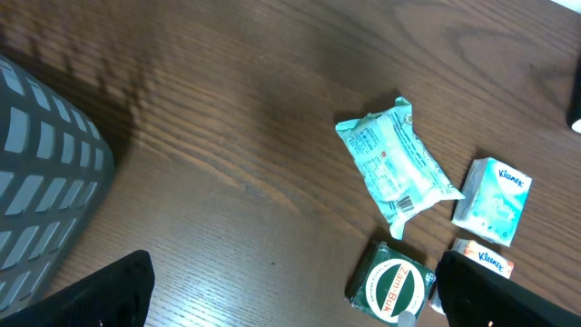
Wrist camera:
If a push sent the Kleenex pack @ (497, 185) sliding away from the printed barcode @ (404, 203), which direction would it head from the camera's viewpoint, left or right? right
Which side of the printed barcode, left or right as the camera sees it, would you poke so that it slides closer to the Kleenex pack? left
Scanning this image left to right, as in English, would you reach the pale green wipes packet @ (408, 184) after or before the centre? after
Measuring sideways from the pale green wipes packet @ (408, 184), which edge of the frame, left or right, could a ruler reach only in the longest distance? left
